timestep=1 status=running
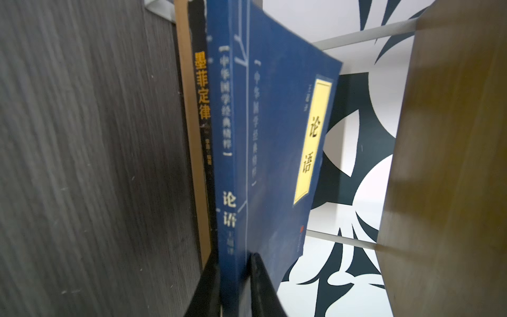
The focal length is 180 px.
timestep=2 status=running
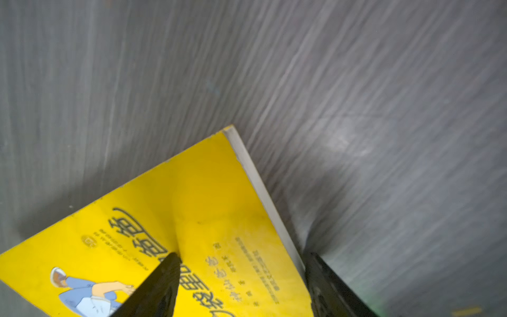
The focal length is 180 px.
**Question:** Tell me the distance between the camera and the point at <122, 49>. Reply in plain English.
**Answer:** The camera is separated from the point at <122, 49> by 7.7 centimeters.

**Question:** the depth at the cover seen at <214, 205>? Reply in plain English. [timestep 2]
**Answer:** The image puts the cover seen at <214, 205> at a depth of 7.8 centimeters.

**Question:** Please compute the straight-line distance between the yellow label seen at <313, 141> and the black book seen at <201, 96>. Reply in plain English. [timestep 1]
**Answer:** The yellow label seen at <313, 141> and the black book seen at <201, 96> sit about 9.4 centimeters from each other.

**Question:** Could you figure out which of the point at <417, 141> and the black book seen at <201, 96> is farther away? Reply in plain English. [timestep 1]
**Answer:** Seen from the camera, of the point at <417, 141> and the black book seen at <201, 96> the further one is the point at <417, 141>.

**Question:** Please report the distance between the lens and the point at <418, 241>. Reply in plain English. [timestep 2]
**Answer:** The distance between the lens and the point at <418, 241> is 7.9 centimeters.

